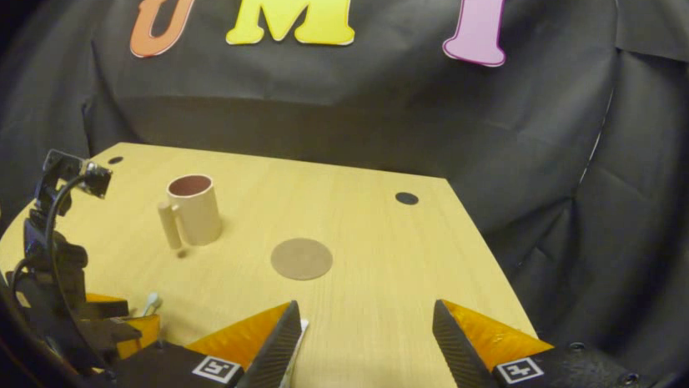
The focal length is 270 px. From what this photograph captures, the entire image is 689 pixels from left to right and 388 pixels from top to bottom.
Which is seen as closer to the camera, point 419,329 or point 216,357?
point 216,357

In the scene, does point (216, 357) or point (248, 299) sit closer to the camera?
point (216, 357)

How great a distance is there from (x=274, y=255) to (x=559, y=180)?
0.765 meters

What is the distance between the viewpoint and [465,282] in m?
0.354

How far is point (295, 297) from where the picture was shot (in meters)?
0.308

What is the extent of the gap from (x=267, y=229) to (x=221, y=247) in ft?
0.277

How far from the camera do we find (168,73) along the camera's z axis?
1.861ft

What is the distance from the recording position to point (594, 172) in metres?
0.492

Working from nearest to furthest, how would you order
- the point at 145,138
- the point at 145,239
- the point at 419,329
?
the point at 419,329, the point at 145,239, the point at 145,138

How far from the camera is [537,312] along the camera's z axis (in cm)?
61.3

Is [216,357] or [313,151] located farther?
[313,151]

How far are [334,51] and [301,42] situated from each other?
0.291 ft

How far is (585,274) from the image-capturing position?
0.468 metres

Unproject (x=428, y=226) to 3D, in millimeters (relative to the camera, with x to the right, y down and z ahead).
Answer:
(156, 70, 481)

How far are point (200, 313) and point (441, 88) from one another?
67.7 cm

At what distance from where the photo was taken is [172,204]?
1.038 feet

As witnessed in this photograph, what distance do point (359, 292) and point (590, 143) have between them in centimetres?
76.2

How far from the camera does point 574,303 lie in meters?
0.478

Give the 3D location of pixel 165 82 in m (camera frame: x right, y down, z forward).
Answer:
(-0.527, -0.354, 0.578)

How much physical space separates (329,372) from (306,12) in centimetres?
78.2

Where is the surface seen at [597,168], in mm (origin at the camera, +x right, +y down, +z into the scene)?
(683, -77, 480)

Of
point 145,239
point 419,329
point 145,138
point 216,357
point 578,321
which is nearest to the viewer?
point 216,357

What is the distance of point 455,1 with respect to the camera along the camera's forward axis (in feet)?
1.443
